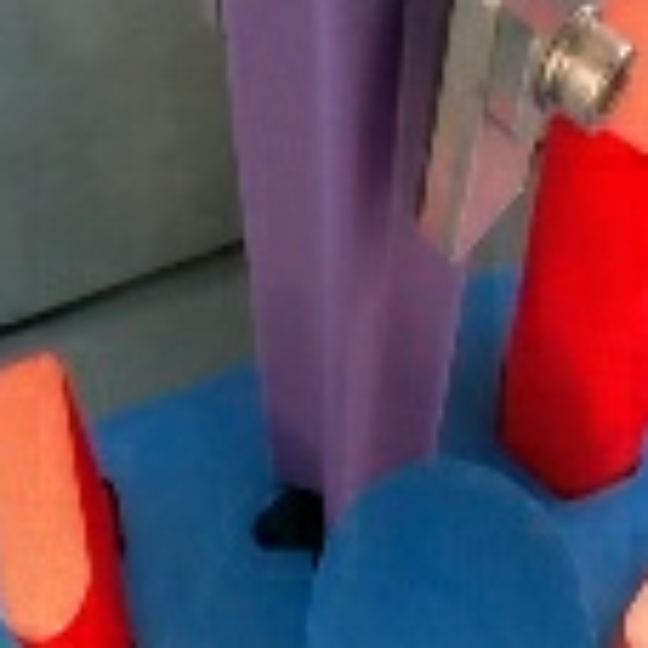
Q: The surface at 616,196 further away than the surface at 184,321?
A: No
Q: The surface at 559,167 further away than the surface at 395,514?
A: Yes
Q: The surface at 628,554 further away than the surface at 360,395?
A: Yes
